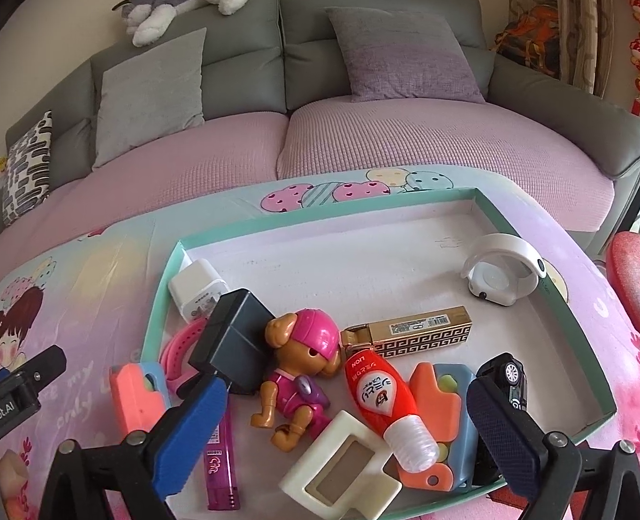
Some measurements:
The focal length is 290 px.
Question: What is the depth value of point [291, 93]?
Answer: 82.0 cm.

Question: Estimate the camera's range to point [504, 230].
Answer: 21.2 cm.

Question: Compute the depth of point [474, 237] in camera coordinates.
Answer: 23.7 cm.

Question: Compared with point [291, 474], is point [256, 368] closer to the camera? (Y/N)
Answer: N.

Question: Out of point [266, 437] and point [475, 503], which is closer in?
Answer: Point [475, 503].

Question: Estimate how far point [475, 503] lies from point [266, 437] in the physical scene.
Answer: 12.7 cm.

Question: Based on this photo, what's the distance between point [474, 237] and point [291, 93]?
Answer: 81.5 cm.

